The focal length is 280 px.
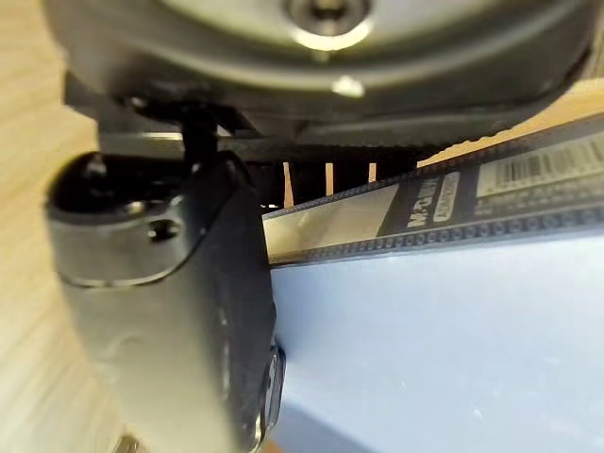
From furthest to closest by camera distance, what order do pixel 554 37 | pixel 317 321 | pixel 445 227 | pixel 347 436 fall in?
pixel 347 436, pixel 317 321, pixel 445 227, pixel 554 37

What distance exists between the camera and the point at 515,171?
0.217ft

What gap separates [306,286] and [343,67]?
55 mm

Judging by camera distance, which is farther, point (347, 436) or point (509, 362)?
point (347, 436)

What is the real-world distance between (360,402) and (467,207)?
0.235 feet

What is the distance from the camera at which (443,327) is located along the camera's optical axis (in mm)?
66

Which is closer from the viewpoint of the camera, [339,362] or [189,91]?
[189,91]

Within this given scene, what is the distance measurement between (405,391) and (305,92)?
8.3 cm

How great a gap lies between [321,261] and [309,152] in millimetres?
33

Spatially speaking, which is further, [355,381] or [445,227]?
[355,381]

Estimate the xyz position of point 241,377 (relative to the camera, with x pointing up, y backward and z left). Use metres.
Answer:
(-0.033, -0.066, 0.015)

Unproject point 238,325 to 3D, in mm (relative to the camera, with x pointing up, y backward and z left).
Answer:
(-20, -63, 15)

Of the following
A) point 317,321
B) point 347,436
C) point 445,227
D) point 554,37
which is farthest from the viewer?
point 347,436

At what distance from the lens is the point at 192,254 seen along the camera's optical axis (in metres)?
0.05

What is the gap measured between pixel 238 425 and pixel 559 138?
102 millimetres

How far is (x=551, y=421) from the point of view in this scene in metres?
0.07

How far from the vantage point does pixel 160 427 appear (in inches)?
2.48

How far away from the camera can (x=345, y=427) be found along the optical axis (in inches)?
4.15

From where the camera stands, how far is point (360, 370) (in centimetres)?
8.7

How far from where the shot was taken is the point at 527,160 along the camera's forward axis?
6.7 cm

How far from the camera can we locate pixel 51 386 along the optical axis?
0.707 ft

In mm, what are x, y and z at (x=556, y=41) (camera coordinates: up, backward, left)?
(28, -40, -36)

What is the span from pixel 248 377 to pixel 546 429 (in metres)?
0.07
